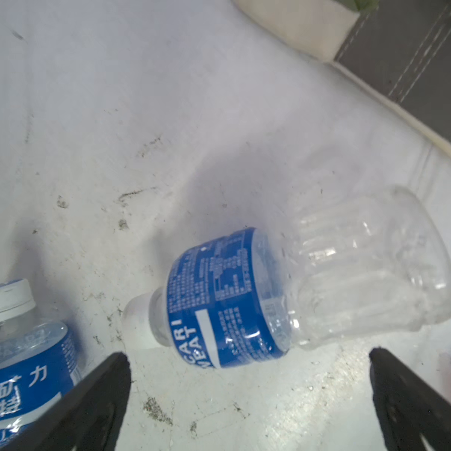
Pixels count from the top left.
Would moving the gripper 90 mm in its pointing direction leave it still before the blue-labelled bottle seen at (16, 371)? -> No
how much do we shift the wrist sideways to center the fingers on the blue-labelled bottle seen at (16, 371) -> Left by 5.7 in
